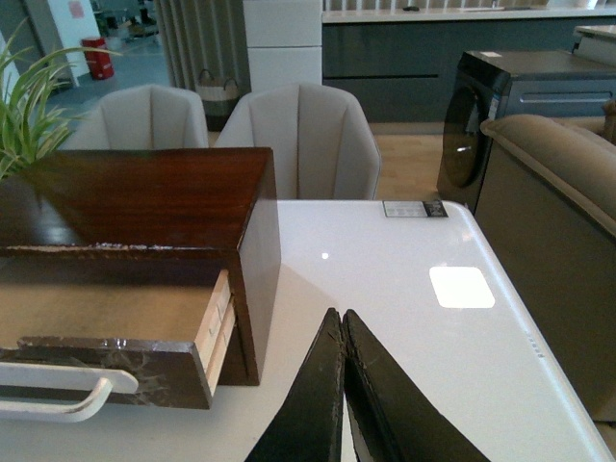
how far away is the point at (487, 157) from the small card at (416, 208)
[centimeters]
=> Somewhere around 112.8 centimeters.
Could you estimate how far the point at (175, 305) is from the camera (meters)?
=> Somewhere near 0.419 meters.
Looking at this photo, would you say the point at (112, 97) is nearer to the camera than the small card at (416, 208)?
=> no
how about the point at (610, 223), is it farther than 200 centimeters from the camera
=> no
